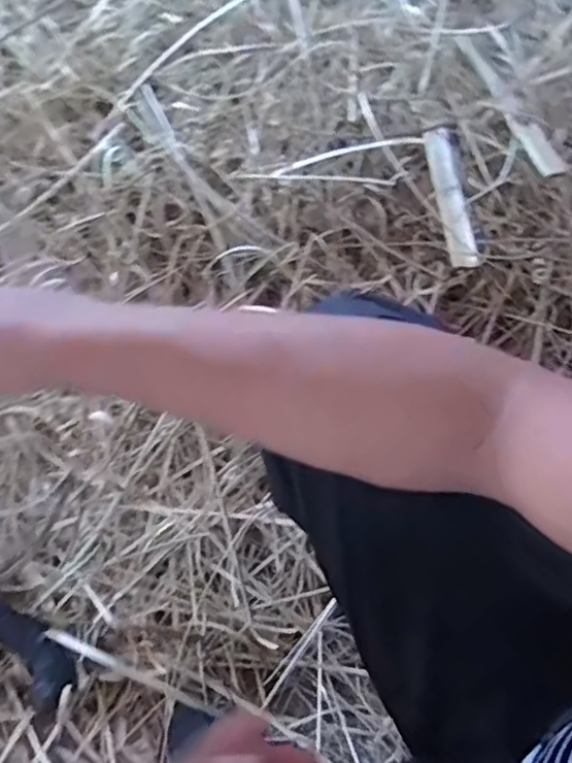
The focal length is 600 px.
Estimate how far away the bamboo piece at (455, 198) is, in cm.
61.0
